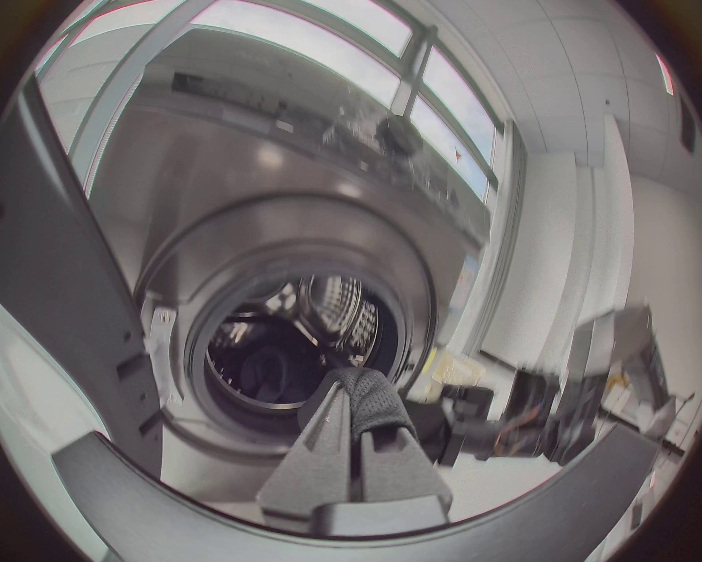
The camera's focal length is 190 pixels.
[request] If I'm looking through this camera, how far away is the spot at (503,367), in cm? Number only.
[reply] 168.1
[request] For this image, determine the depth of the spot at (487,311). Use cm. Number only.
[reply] 174.7
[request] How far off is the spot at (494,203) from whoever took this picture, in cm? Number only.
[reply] 163.0
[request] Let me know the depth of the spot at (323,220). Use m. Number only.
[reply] 0.194
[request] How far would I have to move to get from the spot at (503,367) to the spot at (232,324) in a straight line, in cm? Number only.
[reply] 255.7
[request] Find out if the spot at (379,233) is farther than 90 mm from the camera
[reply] yes
